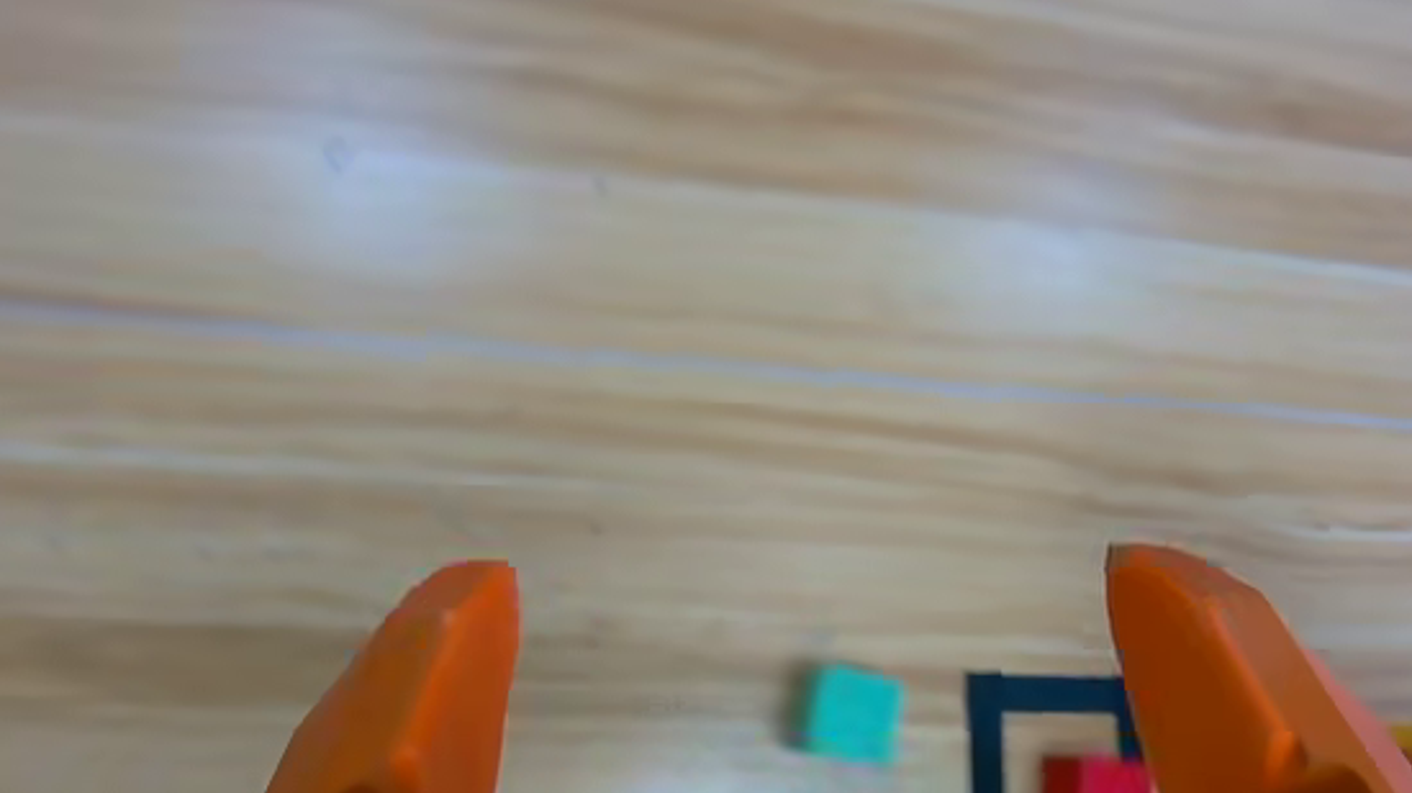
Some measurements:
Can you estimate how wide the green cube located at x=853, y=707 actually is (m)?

The green cube located at x=853, y=707: about 0.042 m.

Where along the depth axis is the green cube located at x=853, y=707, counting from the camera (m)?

The green cube located at x=853, y=707 sits about 0.455 m away.

